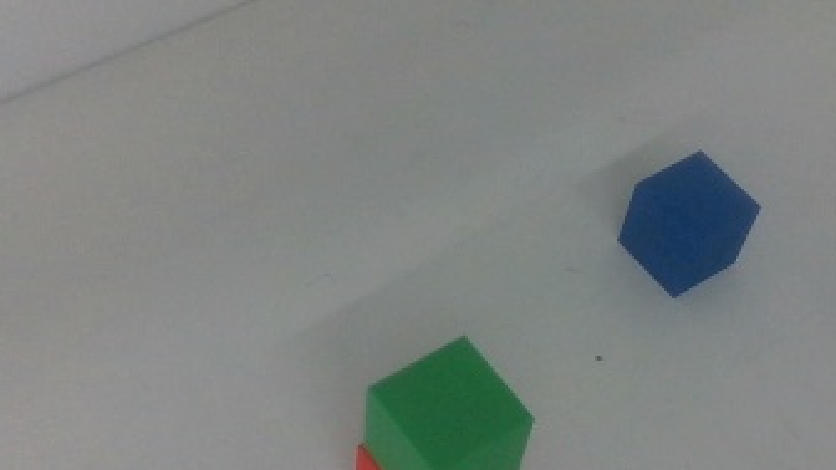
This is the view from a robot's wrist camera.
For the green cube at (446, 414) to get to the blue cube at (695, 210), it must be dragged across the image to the right.
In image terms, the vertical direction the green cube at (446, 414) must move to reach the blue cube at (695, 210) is up.
